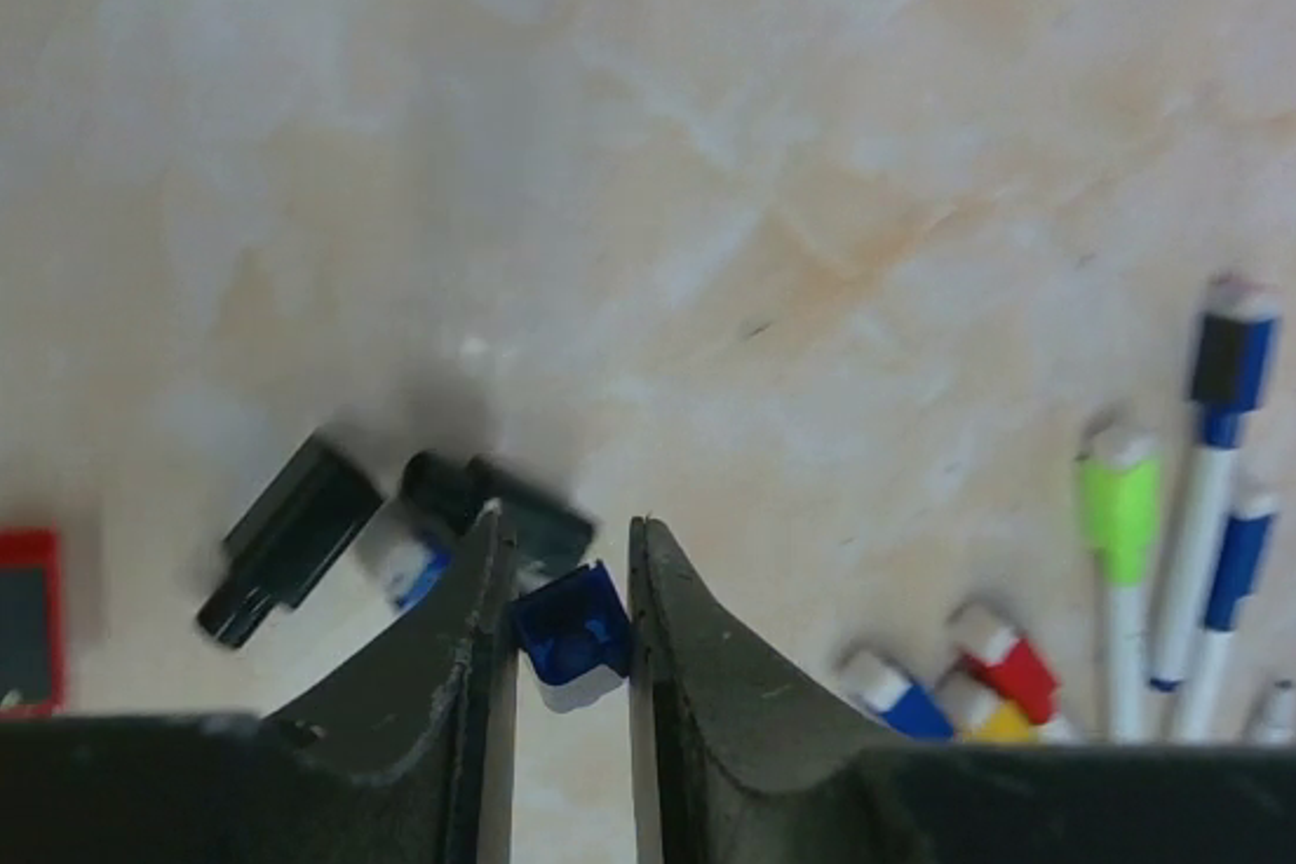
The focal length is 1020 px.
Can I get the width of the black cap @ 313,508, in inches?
0.6 in
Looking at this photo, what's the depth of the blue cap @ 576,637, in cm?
14.3 cm
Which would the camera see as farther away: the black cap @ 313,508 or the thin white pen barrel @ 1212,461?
the thin white pen barrel
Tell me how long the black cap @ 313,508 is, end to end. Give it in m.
0.034 m
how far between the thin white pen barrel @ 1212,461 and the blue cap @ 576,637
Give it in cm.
19.2 cm
